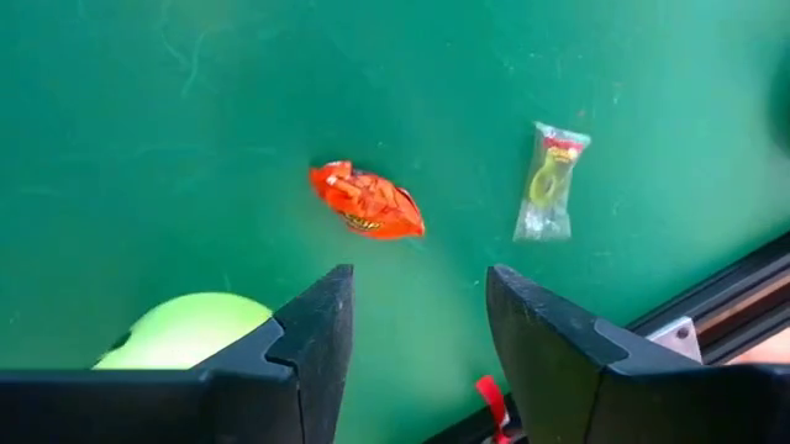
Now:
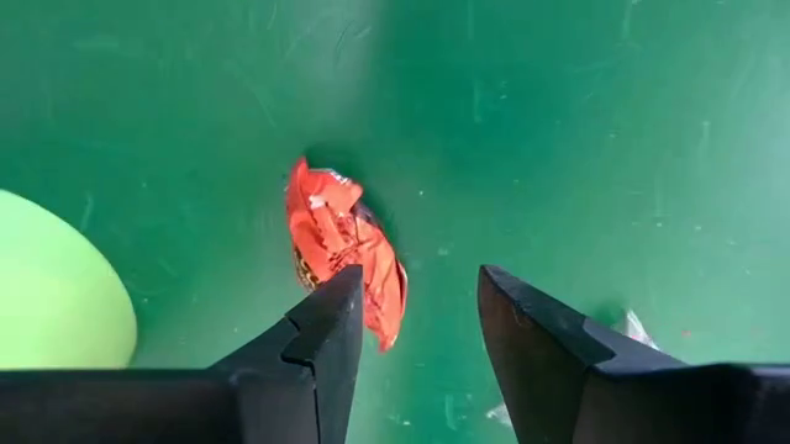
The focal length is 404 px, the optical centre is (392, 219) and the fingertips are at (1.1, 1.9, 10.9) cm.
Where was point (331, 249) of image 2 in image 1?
[355, 197]
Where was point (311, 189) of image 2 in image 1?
[325, 176]
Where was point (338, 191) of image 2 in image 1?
[339, 169]
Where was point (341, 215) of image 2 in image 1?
[347, 178]
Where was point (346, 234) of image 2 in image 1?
[357, 186]
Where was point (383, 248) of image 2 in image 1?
[382, 183]
